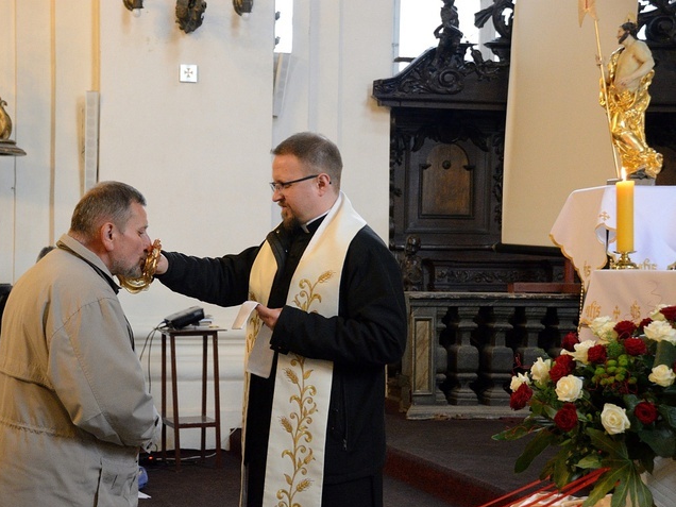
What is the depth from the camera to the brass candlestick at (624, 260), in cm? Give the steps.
Edges: (611, 267), (638, 266)
Actual span across the view: about 11.2 cm
Apparent span = sqrt((638 - 611)^2 + (267 - 266)^2) = 27 px
Focal length: about 1020 px
Distance = focal length * actual span / apparent span = 1020 * 11.2 / 27 = 423.1 cm
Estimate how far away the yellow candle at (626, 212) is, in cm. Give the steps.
Edges: (624, 180), (624, 253)
Actual span across the view: about 29.3 cm
Apparent span = 253 - 180 = 73 px
Distance = focal length * actual span / apparent span = 1020 * 29.3 / 73 = 409.4 cm
